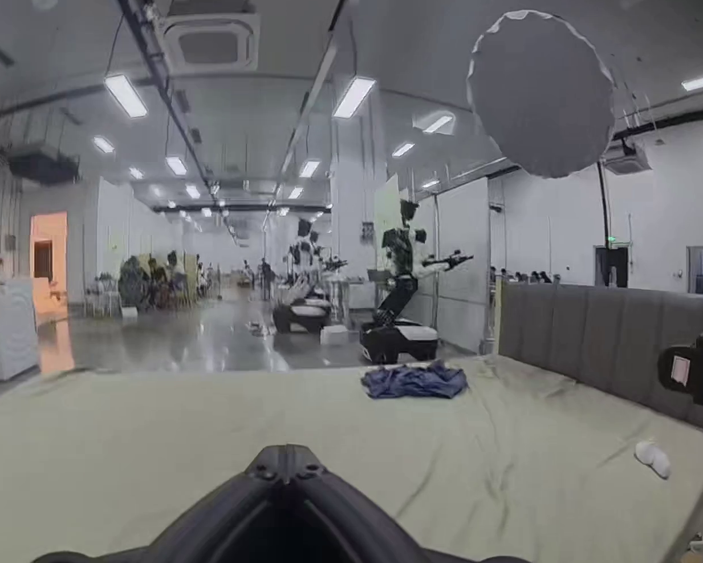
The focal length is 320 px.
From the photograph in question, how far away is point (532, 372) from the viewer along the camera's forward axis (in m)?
1.156

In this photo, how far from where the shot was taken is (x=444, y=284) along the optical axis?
3783 mm

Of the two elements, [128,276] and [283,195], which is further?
[283,195]

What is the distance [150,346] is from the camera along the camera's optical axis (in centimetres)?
326.8

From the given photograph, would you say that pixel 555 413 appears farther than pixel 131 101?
No

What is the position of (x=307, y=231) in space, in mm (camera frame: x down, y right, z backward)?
(-708, -601, -4489)

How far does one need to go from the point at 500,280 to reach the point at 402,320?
5.931 feet

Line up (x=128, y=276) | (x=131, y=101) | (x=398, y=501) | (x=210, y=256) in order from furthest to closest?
(x=210, y=256), (x=128, y=276), (x=131, y=101), (x=398, y=501)

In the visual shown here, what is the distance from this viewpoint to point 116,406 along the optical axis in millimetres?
657

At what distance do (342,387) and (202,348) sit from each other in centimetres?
292.2

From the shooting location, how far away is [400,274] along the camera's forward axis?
308.4cm

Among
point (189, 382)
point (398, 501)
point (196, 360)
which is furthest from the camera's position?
point (196, 360)

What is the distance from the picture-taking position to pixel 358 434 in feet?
2.199

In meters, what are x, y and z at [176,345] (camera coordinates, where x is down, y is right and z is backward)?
(0.746, -2.054, -3.384)

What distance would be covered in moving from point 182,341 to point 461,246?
346.0 cm

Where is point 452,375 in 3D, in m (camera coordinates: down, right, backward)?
(0.312, 0.359, -1.067)

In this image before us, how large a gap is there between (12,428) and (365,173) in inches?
271.94

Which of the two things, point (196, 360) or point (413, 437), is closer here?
point (413, 437)

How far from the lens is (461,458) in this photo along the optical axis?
574mm

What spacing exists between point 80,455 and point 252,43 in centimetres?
373.6

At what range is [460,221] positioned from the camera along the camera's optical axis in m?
3.401

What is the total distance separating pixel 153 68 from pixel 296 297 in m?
3.799

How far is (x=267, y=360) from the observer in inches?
117.68
